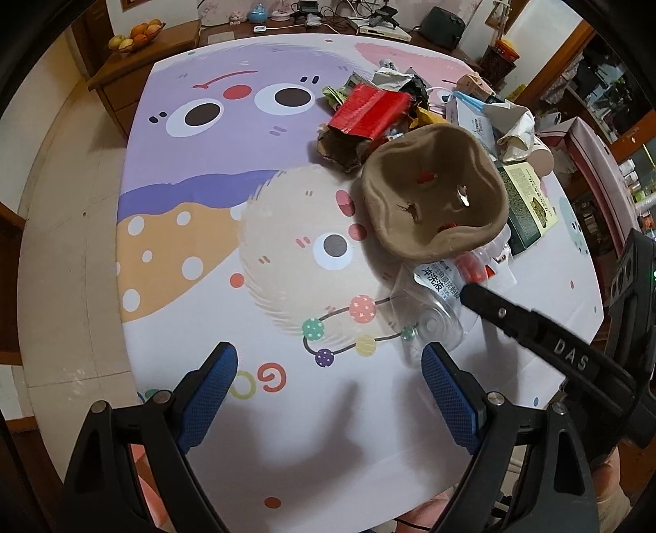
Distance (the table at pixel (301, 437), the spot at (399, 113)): 26.4 centimetres
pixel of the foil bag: (369, 112)
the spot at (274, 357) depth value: 16.0 centimetres
